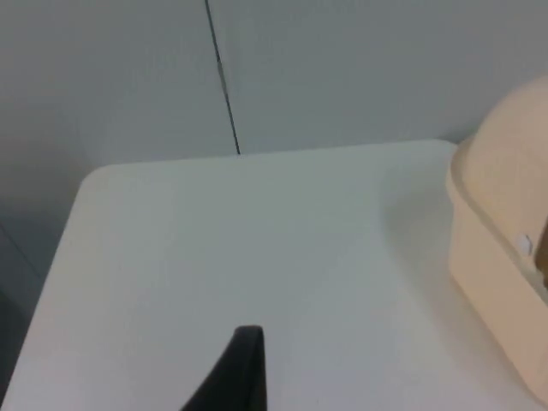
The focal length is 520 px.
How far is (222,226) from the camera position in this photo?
2.047 ft

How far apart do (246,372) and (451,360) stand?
0.429m

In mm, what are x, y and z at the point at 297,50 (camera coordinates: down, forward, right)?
(-189, 608, 23)

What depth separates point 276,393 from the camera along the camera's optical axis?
0.472 m

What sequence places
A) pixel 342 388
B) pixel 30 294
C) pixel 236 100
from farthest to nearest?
pixel 30 294
pixel 236 100
pixel 342 388

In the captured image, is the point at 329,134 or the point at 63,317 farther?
the point at 329,134

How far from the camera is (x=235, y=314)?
0.535m

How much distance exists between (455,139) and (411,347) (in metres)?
0.328

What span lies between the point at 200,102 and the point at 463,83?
32.3 cm

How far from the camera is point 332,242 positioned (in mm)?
589

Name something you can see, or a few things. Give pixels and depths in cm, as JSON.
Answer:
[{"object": "counter", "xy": [240, 248], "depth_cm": 59.6}]

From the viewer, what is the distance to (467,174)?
459 mm

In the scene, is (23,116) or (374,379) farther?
(23,116)

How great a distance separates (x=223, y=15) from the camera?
57.7 centimetres

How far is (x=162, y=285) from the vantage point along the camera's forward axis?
0.571 metres

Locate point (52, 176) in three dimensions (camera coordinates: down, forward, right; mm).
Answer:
(-55, 756, -321)

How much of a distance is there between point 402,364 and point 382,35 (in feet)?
1.167

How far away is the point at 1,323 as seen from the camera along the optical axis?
958 mm
